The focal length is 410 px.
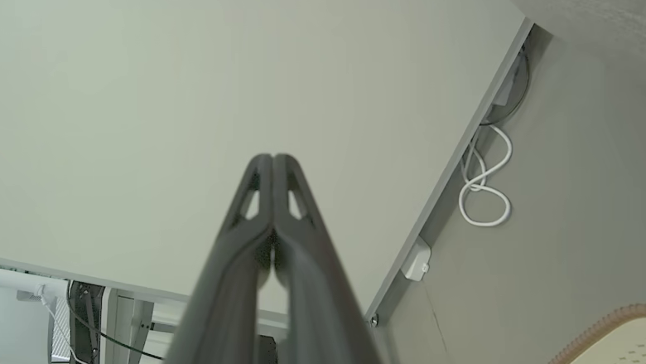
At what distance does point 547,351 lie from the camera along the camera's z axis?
668mm

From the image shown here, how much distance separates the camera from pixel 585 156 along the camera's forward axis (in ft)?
2.168

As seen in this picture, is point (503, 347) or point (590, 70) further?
point (503, 347)

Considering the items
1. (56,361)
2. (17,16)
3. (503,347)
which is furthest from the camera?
(56,361)

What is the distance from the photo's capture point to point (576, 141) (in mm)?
679

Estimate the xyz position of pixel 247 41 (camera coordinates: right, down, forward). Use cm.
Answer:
(-13.5, -24.8, 68.8)

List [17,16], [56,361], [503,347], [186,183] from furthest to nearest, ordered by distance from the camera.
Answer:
[56,361], [186,183], [503,347], [17,16]

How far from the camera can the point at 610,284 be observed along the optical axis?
589 millimetres

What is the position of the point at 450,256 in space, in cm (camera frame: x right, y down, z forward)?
(27.8, 16.3, 95.0)

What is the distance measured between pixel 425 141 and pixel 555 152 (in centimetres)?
22.5

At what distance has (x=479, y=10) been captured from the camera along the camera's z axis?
2.315 ft

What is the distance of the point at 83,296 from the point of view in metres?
1.152

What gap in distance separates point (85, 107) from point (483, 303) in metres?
0.849

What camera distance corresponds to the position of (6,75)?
0.667 metres

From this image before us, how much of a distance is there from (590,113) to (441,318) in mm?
516

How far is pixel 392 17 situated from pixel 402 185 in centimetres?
35.8

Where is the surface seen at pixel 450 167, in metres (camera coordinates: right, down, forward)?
(0.263, -0.033, 0.881)

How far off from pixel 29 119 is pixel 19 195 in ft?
0.654

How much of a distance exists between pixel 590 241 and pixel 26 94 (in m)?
0.982

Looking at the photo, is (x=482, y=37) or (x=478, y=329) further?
(x=478, y=329)

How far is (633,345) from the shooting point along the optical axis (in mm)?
425

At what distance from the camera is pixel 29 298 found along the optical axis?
1204mm
